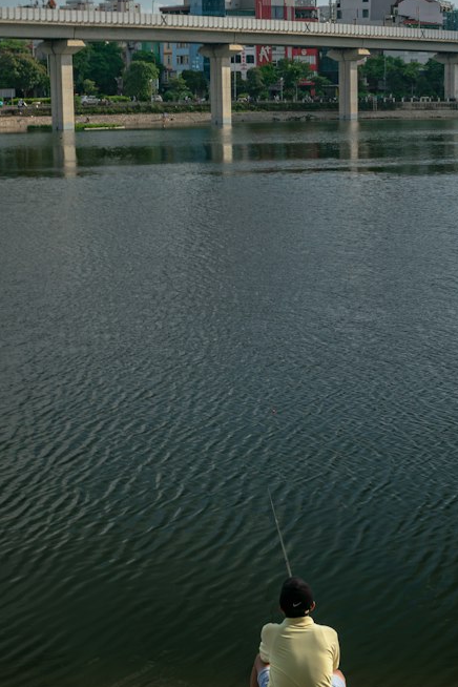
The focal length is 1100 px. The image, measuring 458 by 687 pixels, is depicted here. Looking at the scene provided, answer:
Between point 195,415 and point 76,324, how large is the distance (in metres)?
6.98

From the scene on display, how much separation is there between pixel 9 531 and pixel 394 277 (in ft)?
52.9

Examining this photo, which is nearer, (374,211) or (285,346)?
(285,346)

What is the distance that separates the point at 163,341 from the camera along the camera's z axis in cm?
2015

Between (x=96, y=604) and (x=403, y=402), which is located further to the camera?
(x=403, y=402)

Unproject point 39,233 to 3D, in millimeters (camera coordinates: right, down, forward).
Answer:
(-6126, -3569, 36027)

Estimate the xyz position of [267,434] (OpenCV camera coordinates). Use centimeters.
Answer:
(52, 121, 1470)

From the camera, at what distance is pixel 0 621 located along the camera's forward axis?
10.3m

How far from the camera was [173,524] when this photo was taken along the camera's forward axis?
12.0m

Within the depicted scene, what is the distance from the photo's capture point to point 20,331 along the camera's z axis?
2138cm

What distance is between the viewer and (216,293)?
2489 cm

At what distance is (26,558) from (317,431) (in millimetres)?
4760

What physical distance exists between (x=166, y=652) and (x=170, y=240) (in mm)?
25128

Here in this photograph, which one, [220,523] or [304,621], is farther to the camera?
[220,523]

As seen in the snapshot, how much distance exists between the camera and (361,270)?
1085 inches

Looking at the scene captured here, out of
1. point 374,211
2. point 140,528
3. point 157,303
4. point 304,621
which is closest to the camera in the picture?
point 304,621

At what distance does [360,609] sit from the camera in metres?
10.1

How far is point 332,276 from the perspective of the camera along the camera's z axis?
2676 centimetres

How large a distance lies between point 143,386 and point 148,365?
52.2 inches

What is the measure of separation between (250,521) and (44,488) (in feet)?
8.71

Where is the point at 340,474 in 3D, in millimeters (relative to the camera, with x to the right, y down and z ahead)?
(1346, 1566, 13207)

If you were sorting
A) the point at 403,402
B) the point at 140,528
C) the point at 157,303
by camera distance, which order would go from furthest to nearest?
the point at 157,303 > the point at 403,402 > the point at 140,528

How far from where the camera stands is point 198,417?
15521 millimetres
